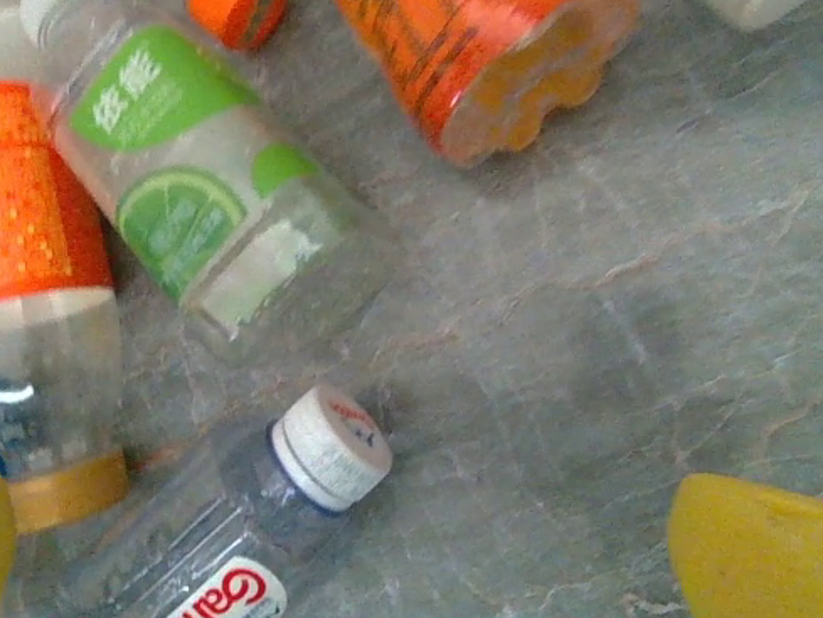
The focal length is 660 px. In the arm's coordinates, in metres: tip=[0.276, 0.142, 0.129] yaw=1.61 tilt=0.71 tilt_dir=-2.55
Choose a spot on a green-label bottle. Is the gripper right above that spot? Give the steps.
Green-label bottle: at (199, 187)
Going straight down, the gripper lands at: (497, 421)
Offset right in the picture ≈ -0.066 m
Offset up in the picture ≈ 0.066 m
Picture right, in the arm's axes = (cos(yaw), sin(yaw)) = (cos(1.61), sin(1.61)) = (-0.039, 0.999)
Picture up, in the arm's axes = (-sin(yaw), cos(yaw)) = (-0.999, -0.039)
Move = offset right × picture right + offset up × picture up = -0.066 × (-0.039, 0.999) + 0.066 × (-0.999, -0.039) = (-0.063, -0.069) m
New position = tip + move = (0.276, 0.142) + (-0.063, -0.069) = (0.213, 0.073) m
Length of the move = √((-0.063)² + (-0.069)²) = 0.093 m
Lined up (within 0.02 m)? 0.093 ≥ 0.02, so no
